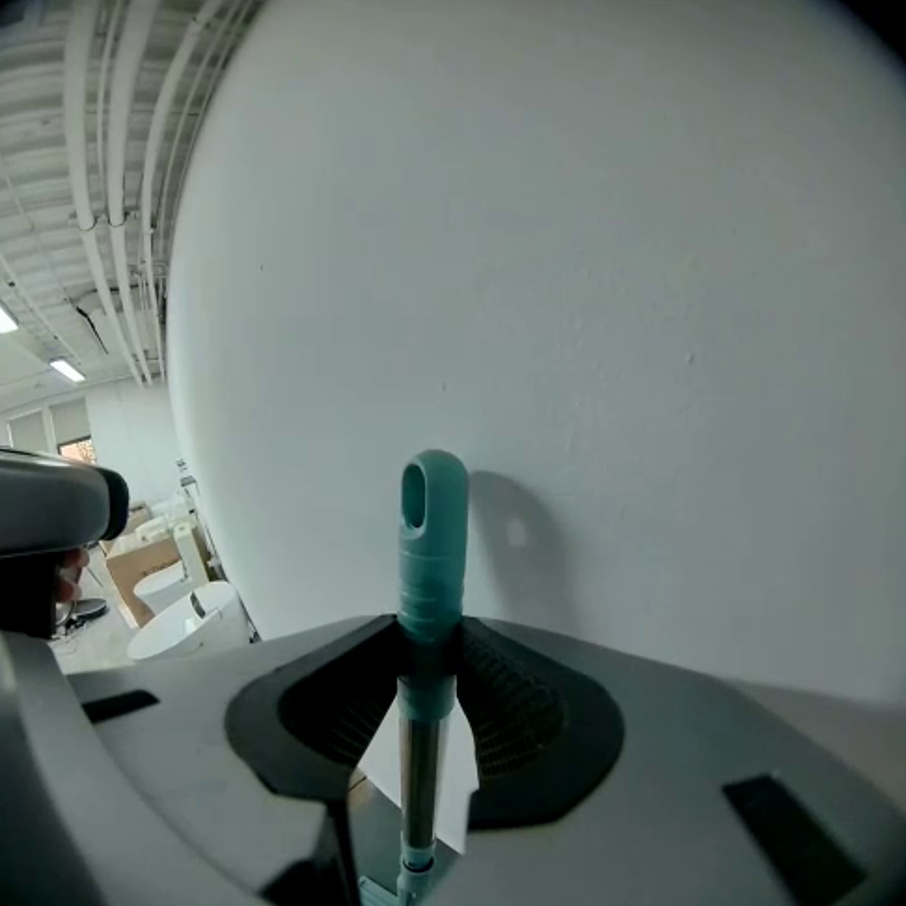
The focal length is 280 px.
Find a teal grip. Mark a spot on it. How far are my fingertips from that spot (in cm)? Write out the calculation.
Where the fingertips would meet: at (415, 602), depth ≈ 10.7 cm
Teal grip: at (431, 541), depth ≈ 9.4 cm
Ahead = object depth - fingertip depth = 9.4 - 10.7 = -1.3 cm
Right of the fingertips ≈ 0.6 cm
Down from the fingertips ≈ -2.9 cm
Total distance = √(ahead² + right² + down²) = √((-1.3)² + 0.6² + (-2.9)²) = 3.2 cm
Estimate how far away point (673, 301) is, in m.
0.05
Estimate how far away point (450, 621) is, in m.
0.10
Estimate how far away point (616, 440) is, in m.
0.06
